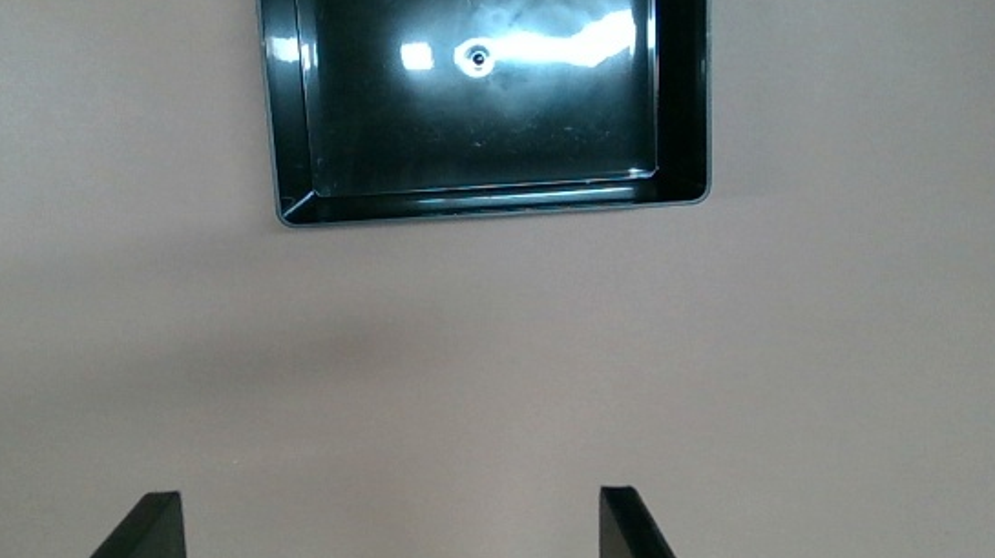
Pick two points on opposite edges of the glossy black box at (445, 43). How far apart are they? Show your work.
Physical span ≈ 33.7 cm
Edge pixels: (262, 55), (706, 28)
Span in pixels = √((706 - 262)² + (55 - 28)²) = 445 px
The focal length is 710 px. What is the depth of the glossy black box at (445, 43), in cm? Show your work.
Distance = focal length × physical span / span in pixels = 710 × 33.7 / 445 = 53.8 cm
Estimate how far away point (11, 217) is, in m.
0.629
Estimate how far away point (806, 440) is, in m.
0.659
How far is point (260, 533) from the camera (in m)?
0.682
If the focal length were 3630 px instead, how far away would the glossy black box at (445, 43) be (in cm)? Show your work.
Distance = focal length × physical span / span in pixels = 3630 × 33.7 / 445 = 274.9 cm
